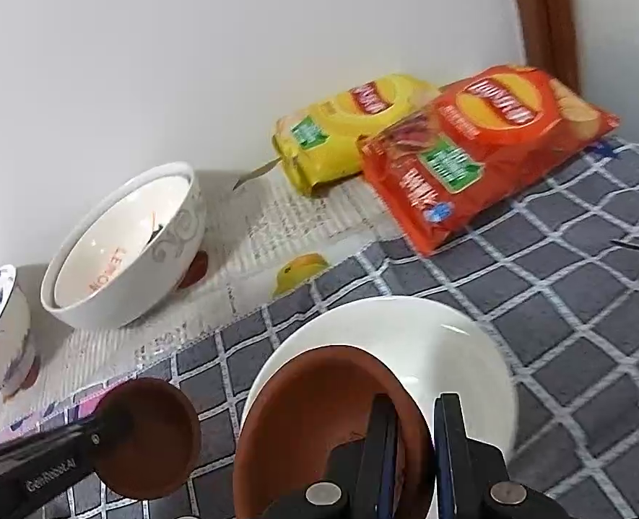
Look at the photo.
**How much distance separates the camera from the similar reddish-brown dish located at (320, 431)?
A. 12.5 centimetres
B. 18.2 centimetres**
A

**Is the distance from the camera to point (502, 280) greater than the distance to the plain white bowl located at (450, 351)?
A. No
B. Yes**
B

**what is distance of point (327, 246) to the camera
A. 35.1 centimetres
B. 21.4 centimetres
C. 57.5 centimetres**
A

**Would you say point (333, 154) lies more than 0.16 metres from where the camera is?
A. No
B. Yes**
B

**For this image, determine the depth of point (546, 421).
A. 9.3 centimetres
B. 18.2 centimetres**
B

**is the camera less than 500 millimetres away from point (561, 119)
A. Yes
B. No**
A

